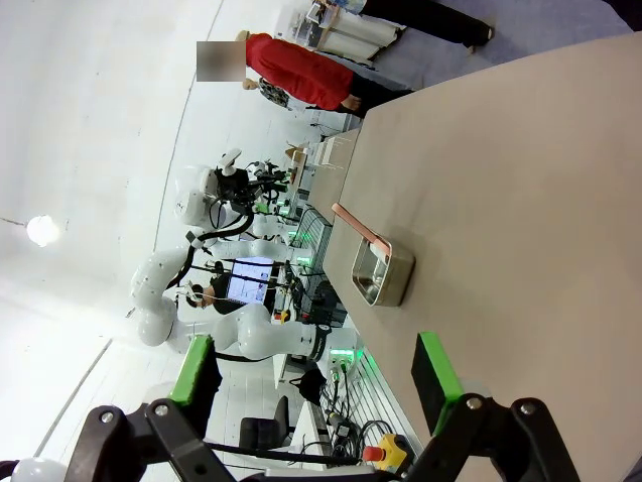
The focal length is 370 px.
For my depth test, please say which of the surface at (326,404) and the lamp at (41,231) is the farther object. The more distant is the lamp at (41,231).
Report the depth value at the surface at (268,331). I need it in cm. Depth: 109.2 cm.
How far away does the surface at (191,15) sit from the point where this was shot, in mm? Looks like 3652 mm.
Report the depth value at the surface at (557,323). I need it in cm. The camera is 31.8 cm from the surface at (557,323).
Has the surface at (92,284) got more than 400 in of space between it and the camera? no
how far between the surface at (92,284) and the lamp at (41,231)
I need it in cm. 168.6 cm or so.
